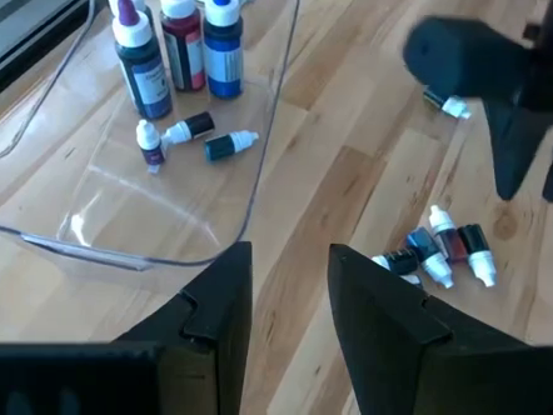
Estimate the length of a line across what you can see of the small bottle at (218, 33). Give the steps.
Physical size ≈ 3.1 cm
Opposite edges: (203, 34), (241, 33)
Size in pixels = sqrt((241 - 203)^2 + (34 - 33)^2) = 38 px
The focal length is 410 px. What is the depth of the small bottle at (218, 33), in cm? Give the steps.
Depth = focal length * physical size / size in pixels = 410 * 3.1 / 38 = 33.4 cm
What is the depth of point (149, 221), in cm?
33.6
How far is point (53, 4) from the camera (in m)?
1.773
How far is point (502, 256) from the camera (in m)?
0.328
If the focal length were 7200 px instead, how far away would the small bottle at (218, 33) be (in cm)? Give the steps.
Depth = focal length * physical size / size in pixels = 7200 * 3.1 / 38 = 587.4 cm
